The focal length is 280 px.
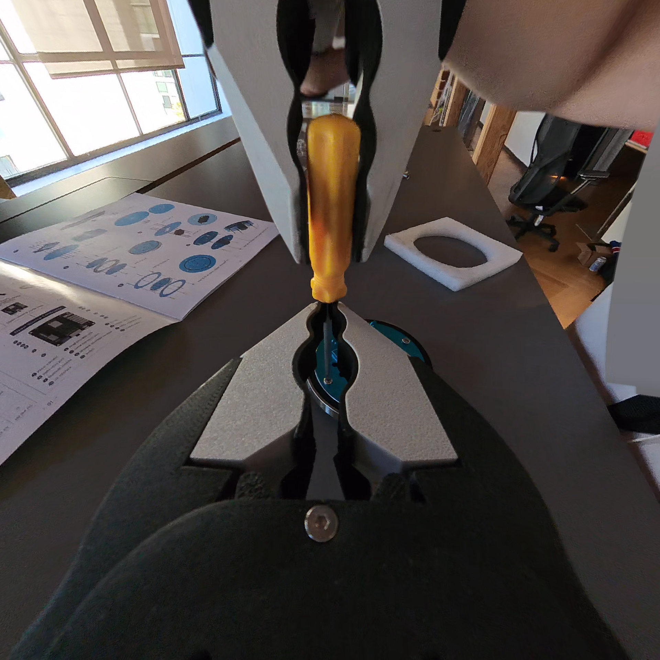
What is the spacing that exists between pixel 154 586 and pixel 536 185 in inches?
128.87

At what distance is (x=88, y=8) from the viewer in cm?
300.7

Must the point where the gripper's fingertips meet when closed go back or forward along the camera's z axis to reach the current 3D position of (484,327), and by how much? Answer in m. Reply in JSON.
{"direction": "forward", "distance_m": 0.105}

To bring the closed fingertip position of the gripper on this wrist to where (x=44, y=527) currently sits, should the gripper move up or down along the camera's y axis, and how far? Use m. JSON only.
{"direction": "down", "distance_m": 0.117}

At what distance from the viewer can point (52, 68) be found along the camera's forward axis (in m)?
2.829

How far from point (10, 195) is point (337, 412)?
11.298ft

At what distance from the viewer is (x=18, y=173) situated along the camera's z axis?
2.731 meters

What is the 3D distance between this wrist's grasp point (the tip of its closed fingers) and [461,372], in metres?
0.134

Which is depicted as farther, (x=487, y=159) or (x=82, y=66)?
(x=82, y=66)

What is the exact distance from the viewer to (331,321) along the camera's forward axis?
0.139 metres

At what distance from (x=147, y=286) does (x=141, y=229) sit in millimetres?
147

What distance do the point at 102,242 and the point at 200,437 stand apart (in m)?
0.399

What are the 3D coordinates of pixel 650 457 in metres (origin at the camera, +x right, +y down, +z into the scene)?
(0.206, 0.082, 0.178)

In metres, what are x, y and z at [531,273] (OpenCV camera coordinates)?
(0.235, -0.065, 0.322)

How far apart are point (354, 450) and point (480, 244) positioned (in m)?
0.365

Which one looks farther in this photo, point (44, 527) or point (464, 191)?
point (464, 191)

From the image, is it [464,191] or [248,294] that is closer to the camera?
[248,294]

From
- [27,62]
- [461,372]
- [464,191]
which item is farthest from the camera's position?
[27,62]

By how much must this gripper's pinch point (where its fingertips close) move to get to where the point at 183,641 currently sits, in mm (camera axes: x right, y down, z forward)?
(-20, 57, -115)

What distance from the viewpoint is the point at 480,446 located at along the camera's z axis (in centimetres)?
6.7

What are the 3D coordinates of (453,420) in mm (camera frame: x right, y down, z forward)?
(33, 24, 73)

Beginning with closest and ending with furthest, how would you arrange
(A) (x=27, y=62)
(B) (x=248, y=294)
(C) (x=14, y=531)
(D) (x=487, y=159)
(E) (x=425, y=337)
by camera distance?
(C) (x=14, y=531) → (E) (x=425, y=337) → (B) (x=248, y=294) → (D) (x=487, y=159) → (A) (x=27, y=62)

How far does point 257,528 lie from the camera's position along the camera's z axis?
4.9 centimetres

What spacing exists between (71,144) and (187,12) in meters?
3.137

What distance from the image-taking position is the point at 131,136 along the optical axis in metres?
3.828

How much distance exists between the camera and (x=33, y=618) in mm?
121

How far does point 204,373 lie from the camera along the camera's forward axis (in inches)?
8.45
